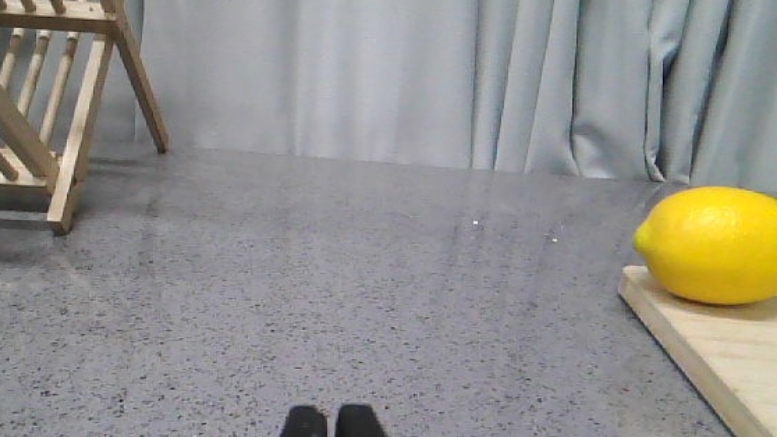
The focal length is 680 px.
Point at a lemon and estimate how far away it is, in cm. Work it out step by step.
Location: (708, 241)
Opposite edges: (705, 187), (705, 302)
Apparent span = 302 - 187 = 115 px
Actual span ≈ 6.2 cm
Distance from the camera = focal length × actual span / apparent span = 680 × 6.2 / 115 = 36.7 cm
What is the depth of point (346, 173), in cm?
69.7
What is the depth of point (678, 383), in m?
0.332
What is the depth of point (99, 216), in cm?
51.9
